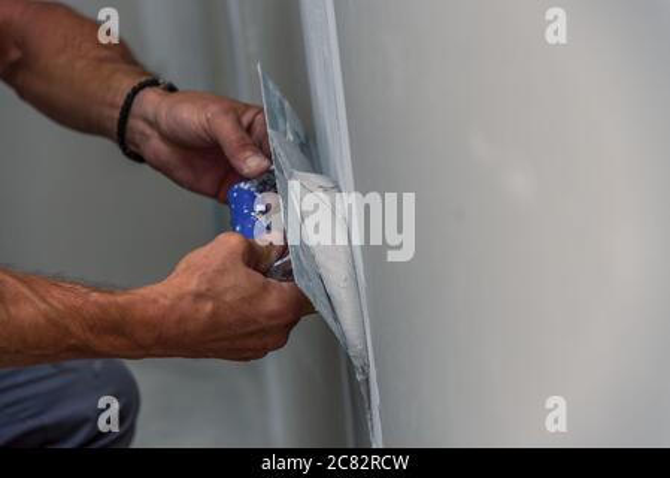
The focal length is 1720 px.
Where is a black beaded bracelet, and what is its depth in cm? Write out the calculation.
Location: (130, 108)
Edge pixels: (121, 151), (154, 76)
Size in pixels = sqrt((154 - 121)^2 + (151 - 76)^2) = 82 px
True size: about 6.0 cm
Depth = focal length * true size / size in pixels = 1720 * 6.0 / 82 = 125.9 cm
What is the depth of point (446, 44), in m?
0.805
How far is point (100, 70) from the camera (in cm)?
128.5
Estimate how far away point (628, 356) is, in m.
0.779
